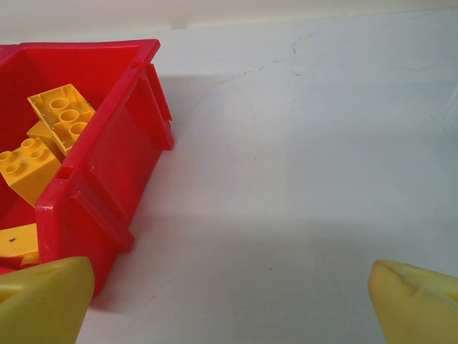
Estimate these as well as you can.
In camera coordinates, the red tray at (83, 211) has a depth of 5.2 inches.
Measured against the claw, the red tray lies left.
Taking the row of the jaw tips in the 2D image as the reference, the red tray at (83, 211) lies above it.
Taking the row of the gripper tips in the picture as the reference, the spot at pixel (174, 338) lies below it.
